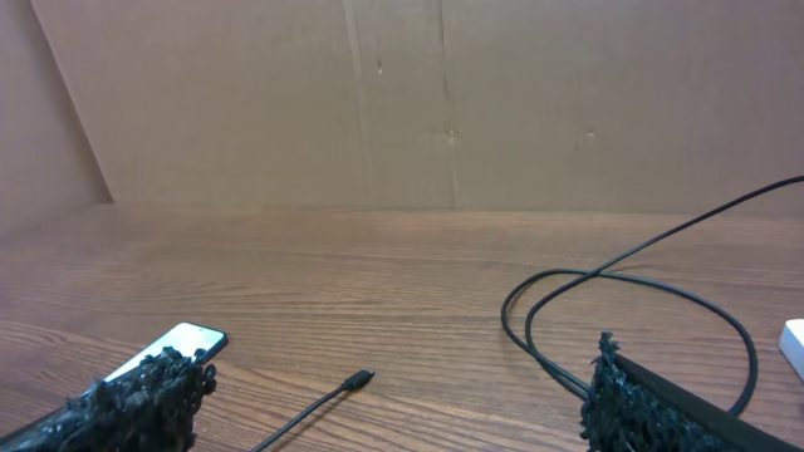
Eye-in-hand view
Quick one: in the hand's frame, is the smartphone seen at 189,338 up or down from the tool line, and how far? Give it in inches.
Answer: down: 8.5 in
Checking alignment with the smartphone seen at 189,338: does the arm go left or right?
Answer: left
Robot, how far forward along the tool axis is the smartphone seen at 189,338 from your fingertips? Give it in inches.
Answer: 10.5 in
